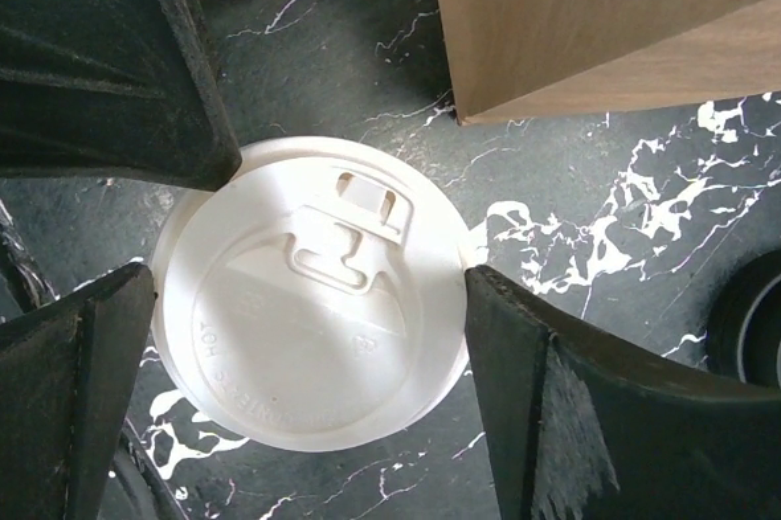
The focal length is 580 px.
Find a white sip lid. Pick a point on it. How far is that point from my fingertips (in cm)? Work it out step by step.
Where the fingertips would meet: pixel (304, 276), depth ≈ 14.9 cm
White sip lid: pixel (311, 261), depth ≈ 14.6 cm
Forward = object depth − fingertip depth = 14.6 − 14.9 = -0.3 cm
Right of the fingertips ≈ 0.2 cm
Down from the fingertips ≈ -0.4 cm
Straight-line distance = √(forward² + right² + down²) = √((-0.3)² + 0.2² + (-0.4)²) = 0.5 cm
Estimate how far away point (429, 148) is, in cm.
26.7
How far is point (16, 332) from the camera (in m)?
0.095
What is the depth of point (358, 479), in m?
0.282
